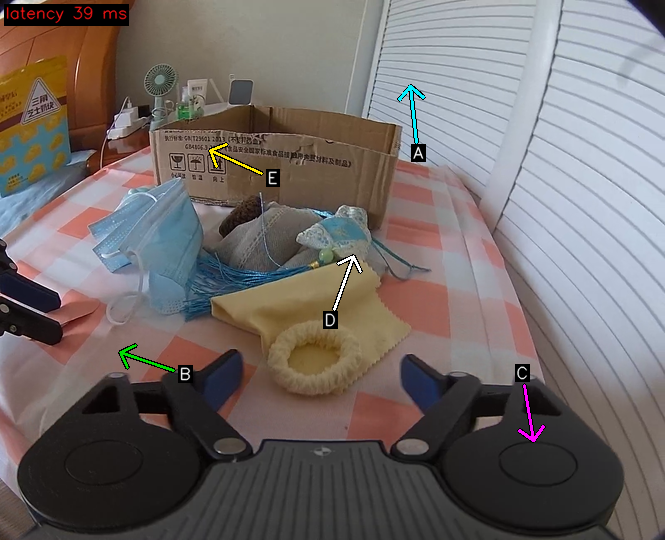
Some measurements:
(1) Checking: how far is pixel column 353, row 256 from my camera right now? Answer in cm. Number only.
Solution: 20.6
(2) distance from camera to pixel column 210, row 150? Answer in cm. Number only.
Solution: 26.4
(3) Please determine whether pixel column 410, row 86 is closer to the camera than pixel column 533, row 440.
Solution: No.
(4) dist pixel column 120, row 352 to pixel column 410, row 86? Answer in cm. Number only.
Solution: 83.1
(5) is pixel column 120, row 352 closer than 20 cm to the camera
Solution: Yes.
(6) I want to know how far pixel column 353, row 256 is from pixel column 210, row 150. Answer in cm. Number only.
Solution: 17.8
